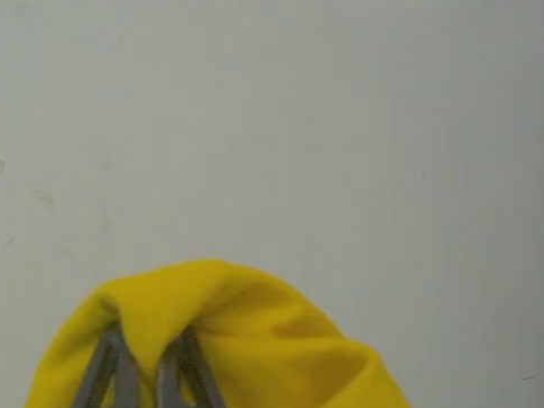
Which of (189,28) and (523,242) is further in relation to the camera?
(523,242)

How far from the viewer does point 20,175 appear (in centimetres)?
42.1

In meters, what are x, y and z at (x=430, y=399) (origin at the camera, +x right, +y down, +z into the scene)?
(0.182, 0.230, 0.678)

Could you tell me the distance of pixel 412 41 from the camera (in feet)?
2.217

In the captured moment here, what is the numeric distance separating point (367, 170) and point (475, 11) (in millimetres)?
259

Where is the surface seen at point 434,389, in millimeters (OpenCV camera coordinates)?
(188, 220, 684)

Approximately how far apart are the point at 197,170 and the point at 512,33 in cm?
48.7

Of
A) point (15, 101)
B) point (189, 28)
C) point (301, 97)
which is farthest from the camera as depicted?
point (301, 97)

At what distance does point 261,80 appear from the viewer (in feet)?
1.834

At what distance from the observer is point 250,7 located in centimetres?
55.3

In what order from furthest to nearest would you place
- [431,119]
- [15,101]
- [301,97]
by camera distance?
[431,119], [301,97], [15,101]

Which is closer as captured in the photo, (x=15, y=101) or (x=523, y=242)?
(x=15, y=101)

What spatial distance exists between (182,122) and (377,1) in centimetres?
27.3

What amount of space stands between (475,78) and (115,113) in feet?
1.520

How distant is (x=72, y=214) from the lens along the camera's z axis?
0.445m

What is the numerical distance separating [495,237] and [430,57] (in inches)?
9.41

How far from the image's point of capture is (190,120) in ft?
1.681

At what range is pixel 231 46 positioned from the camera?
1.771 ft

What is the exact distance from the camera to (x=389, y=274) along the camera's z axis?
650 mm

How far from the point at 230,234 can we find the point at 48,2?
0.837 feet

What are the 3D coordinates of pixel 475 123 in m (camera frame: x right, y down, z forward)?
(0.238, -0.094, 0.736)

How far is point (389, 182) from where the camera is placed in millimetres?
653
